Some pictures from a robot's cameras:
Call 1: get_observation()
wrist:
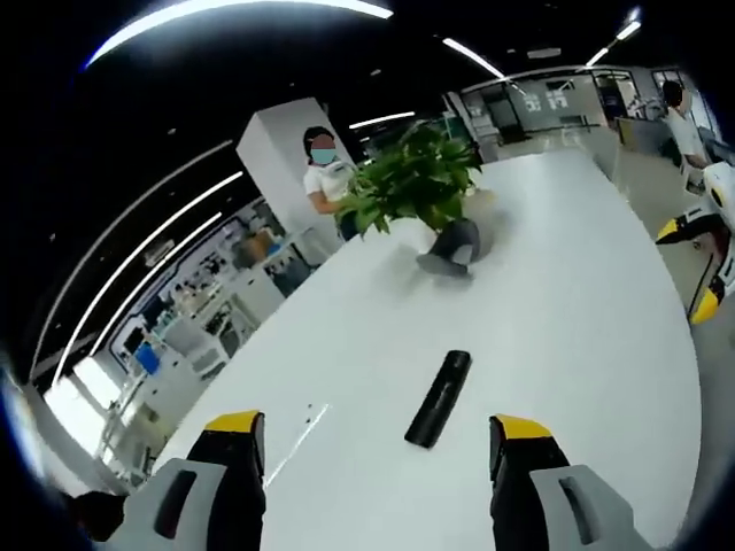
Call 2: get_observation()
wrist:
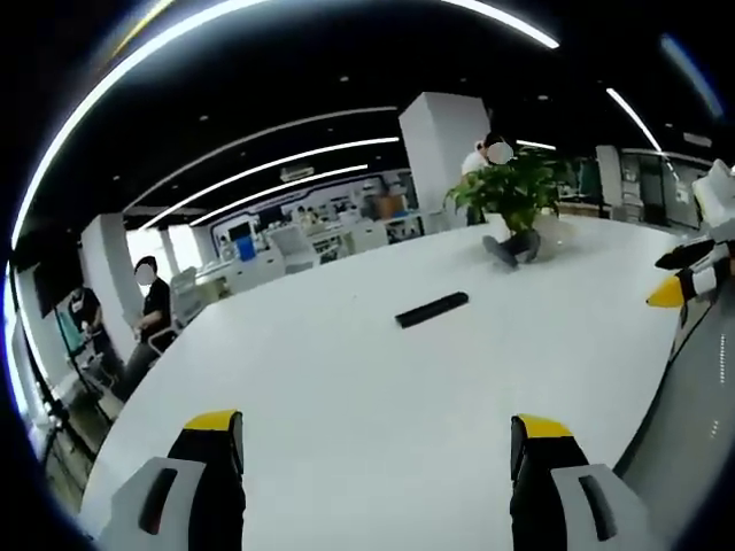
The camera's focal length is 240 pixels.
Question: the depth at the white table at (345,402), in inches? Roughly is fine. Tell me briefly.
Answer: I'd estimate 11 inches.

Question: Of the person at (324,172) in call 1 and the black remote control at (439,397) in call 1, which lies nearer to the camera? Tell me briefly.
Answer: I'd say the black remote control.

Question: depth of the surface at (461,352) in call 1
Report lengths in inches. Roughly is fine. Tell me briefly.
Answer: The depth is 13 inches.

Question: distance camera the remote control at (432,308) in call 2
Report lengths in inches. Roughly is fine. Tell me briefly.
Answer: About 17 inches.

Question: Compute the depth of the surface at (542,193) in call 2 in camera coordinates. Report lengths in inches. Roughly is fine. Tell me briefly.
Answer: The camera is 20 inches from the surface at (542,193) in call 2.

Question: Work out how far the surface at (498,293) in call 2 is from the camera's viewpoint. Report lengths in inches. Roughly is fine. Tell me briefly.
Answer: I'd say 17 inches.

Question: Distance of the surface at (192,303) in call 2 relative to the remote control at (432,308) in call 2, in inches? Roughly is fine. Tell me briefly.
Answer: Straight line: 96 inches.

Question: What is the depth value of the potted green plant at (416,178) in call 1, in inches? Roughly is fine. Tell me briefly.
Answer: Estimated at 18 inches.

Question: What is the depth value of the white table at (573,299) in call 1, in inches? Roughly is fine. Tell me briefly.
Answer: That's 11 inches.

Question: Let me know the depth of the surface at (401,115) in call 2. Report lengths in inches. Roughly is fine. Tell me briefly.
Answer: It's roughly 114 inches from the lens.

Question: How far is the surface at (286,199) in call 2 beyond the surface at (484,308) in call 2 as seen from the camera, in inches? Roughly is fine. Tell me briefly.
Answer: My estimate is 176 inches.

